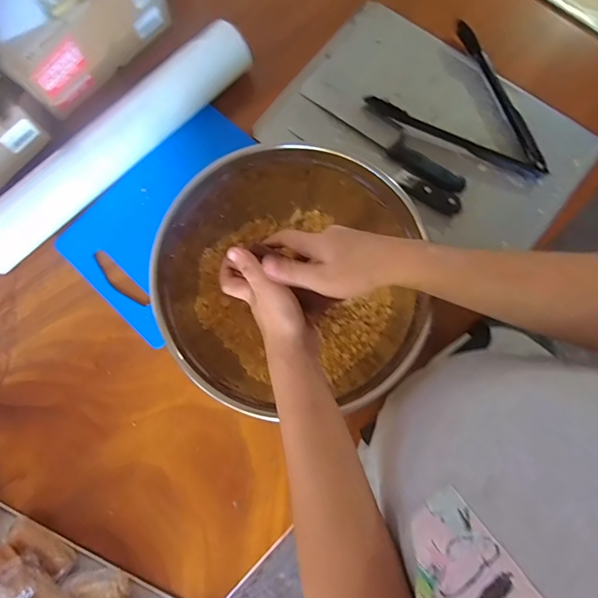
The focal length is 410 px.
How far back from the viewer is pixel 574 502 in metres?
0.240

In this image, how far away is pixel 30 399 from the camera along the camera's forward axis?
1.826ft

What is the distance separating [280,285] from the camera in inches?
15.38

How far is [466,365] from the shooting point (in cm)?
43.2

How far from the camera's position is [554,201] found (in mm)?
650

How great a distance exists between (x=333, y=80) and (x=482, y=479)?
0.613 metres

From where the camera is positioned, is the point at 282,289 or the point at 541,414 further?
the point at 282,289

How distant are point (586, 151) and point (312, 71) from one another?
449 millimetres

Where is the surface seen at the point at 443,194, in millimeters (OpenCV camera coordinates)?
(216, -161, 631)

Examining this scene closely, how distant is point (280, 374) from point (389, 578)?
0.549 ft

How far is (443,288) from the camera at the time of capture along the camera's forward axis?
0.373 meters

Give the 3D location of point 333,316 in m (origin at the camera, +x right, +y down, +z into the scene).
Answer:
(0.042, 0.020, 0.550)

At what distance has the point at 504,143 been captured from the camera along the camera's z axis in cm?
66.4

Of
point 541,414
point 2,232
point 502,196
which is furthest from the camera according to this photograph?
point 502,196

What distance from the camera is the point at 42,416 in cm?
55.8

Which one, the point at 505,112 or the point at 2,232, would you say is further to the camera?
the point at 505,112

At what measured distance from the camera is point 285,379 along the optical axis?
37.2 centimetres

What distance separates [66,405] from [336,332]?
39.5cm

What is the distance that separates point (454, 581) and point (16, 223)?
2.110 feet

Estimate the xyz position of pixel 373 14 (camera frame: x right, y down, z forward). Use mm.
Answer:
(127, -491, 673)

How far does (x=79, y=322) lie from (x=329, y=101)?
1.736ft

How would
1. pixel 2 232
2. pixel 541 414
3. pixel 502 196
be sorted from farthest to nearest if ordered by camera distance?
pixel 502 196
pixel 2 232
pixel 541 414
